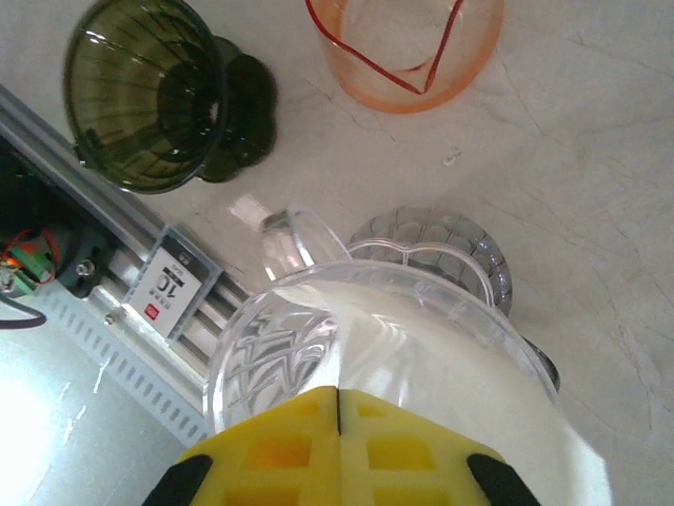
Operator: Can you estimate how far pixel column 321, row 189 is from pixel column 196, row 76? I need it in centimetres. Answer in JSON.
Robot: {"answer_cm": 11.2}
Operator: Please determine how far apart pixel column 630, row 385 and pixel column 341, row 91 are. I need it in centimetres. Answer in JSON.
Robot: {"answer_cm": 26.0}
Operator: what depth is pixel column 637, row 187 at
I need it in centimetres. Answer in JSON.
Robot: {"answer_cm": 23.3}
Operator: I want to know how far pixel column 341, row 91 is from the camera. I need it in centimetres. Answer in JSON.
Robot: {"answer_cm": 27.0}
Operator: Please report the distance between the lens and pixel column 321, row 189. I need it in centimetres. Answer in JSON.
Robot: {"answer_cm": 28.7}
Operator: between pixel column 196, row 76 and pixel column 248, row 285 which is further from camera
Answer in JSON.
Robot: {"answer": "pixel column 248, row 285"}
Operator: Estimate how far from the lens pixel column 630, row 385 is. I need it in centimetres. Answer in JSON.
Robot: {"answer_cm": 25.4}
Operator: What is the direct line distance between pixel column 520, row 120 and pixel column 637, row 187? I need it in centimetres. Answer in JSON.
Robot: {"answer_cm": 7.5}
